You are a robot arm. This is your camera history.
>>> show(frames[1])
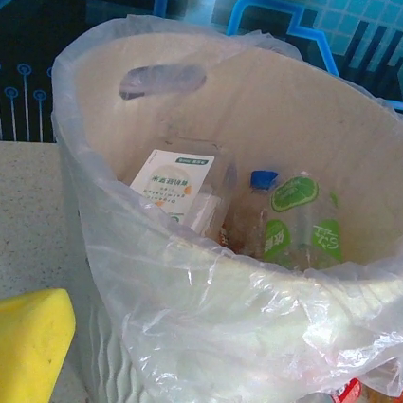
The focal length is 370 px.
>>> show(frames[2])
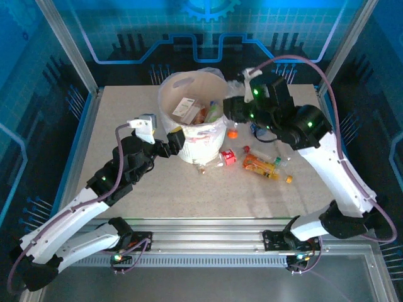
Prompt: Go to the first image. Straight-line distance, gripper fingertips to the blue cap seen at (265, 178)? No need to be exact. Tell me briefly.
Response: That's about 30 cm.

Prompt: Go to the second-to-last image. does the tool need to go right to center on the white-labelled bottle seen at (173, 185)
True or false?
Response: false

